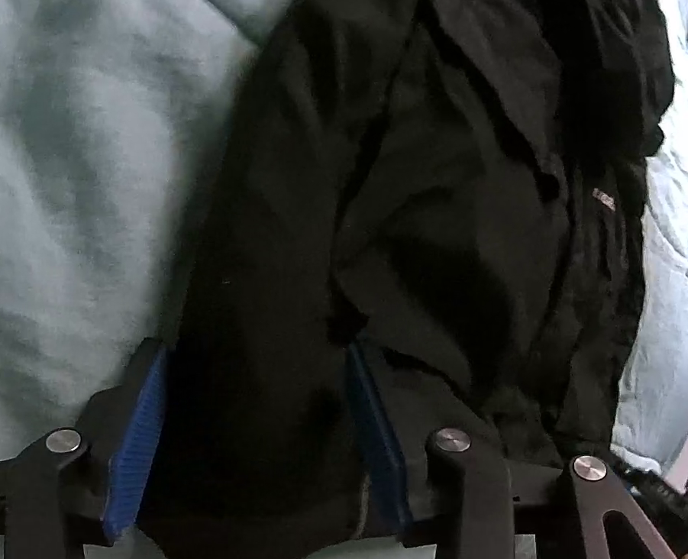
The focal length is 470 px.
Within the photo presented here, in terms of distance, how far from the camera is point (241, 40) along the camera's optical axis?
0.419 ft

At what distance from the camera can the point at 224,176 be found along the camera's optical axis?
0.119 m

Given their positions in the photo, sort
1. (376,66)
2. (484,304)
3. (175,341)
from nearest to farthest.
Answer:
(175,341) < (376,66) < (484,304)

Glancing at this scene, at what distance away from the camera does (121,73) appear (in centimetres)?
10.2

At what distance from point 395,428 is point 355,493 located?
0.185 ft

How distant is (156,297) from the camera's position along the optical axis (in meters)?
0.114

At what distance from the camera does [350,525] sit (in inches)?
5.14

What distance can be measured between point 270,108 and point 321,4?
0.043m

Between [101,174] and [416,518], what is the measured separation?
0.101m

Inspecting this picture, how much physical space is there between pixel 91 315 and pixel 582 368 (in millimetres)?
352

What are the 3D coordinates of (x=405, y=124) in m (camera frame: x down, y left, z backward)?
(-0.055, -0.023, -0.164)

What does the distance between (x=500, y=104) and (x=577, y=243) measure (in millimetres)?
134

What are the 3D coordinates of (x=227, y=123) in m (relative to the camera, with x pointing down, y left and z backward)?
(-0.044, 0.033, -0.126)

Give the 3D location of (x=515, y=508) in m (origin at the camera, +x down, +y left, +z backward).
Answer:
(0.041, -0.032, -0.074)

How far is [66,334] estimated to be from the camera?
0.319 ft

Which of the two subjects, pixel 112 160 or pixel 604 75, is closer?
pixel 112 160

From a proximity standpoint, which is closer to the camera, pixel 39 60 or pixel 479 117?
pixel 39 60

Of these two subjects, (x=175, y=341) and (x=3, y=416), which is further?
(x=175, y=341)

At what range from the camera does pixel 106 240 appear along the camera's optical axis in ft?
0.340

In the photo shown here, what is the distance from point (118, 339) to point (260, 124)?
0.067 metres

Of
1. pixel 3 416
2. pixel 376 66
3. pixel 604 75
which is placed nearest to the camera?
pixel 3 416

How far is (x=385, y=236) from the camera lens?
162 millimetres

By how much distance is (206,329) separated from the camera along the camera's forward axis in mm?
111
